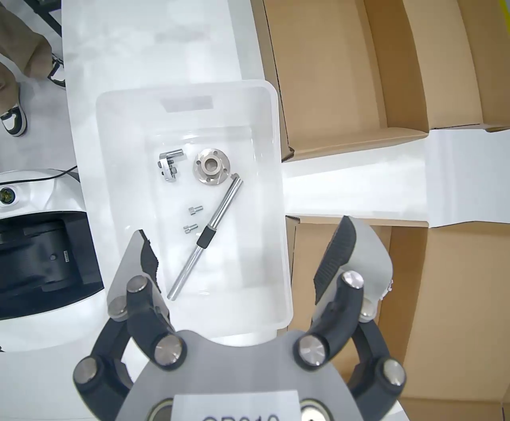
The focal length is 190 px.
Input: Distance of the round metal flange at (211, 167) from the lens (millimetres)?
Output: 304 mm.
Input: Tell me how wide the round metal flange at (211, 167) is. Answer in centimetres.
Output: 5.8 cm.
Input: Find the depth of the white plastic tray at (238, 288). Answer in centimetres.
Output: 32.8 cm.
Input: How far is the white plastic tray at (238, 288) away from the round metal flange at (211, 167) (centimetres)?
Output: 20.9 cm.
